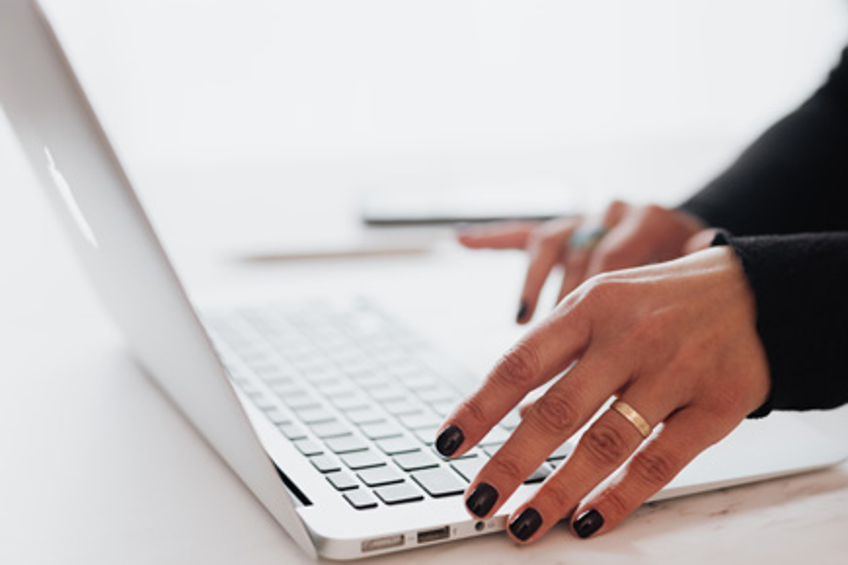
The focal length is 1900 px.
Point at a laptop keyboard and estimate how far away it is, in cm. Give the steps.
Position in the image: (355, 398)
Opposite edges: (215, 312), (542, 480)
Size in pixels = sqrt((542 - 215)^2 + (480 - 312)^2) = 368 px
Actual size ≈ 17.0 cm
Depth = focal length * actual size / size in pixels = 1900 * 17.0 / 368 = 87.8 cm
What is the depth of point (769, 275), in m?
0.80
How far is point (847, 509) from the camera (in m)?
0.77
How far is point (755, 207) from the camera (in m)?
1.18
